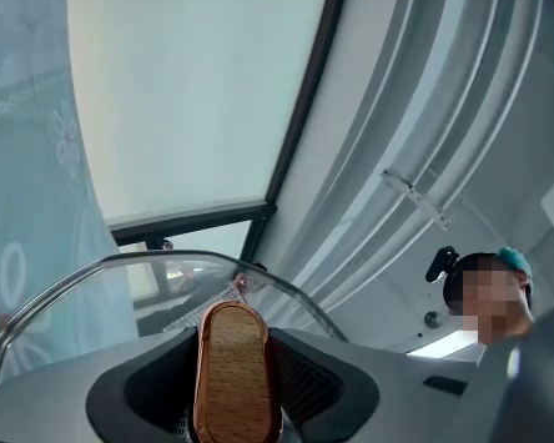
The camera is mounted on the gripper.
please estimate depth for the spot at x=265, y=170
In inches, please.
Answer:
about 50.1 inches
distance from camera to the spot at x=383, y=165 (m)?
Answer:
about 1.040 metres
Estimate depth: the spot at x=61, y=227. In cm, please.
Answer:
about 17.7 centimetres
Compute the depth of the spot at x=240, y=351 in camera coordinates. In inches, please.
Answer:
about 3.2 inches
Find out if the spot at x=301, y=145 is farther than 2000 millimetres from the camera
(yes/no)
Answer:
no
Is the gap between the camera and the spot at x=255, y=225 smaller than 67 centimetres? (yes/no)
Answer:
no
